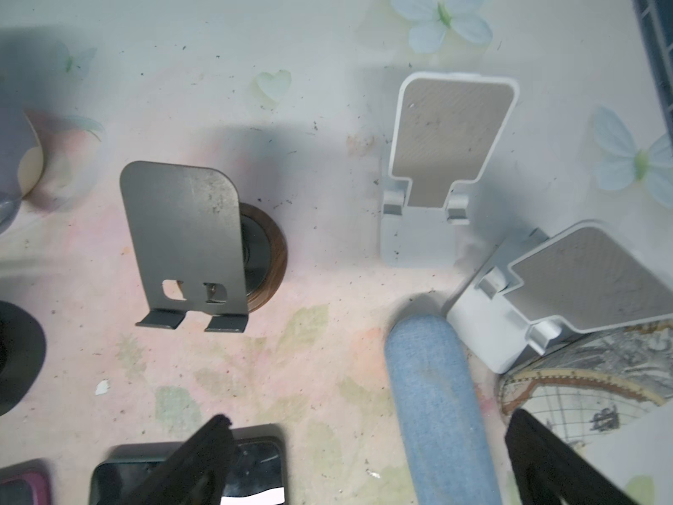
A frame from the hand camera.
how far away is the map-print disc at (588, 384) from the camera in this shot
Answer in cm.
18.9 cm

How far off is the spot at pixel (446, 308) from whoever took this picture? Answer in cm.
24.1 cm

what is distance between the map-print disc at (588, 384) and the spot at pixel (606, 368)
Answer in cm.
1.9 cm

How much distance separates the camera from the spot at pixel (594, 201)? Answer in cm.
24.9 cm

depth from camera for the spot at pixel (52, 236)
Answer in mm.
276 mm

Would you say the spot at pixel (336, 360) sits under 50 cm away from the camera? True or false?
True

